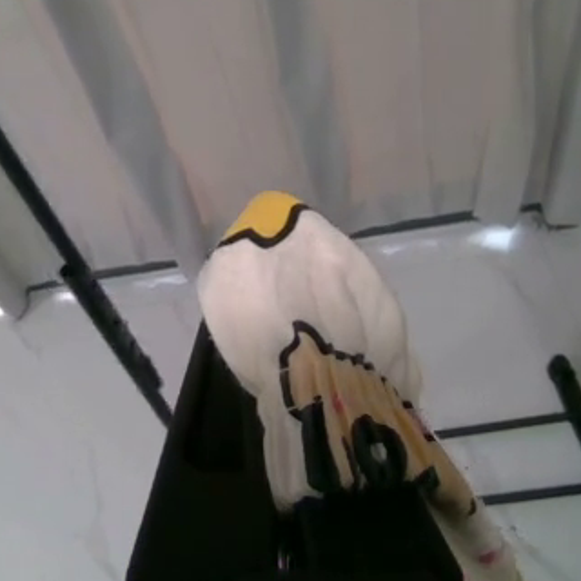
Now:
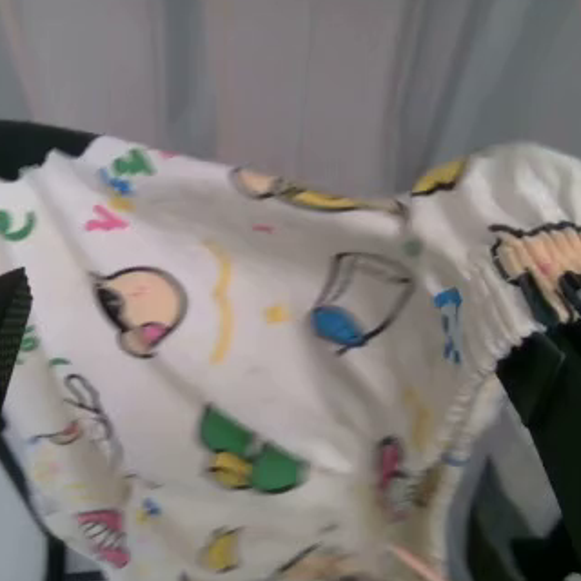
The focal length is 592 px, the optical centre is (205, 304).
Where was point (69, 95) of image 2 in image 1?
[186, 75]
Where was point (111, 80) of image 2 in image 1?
[223, 53]
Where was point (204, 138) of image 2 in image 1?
[322, 93]
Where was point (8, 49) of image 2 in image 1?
[125, 44]
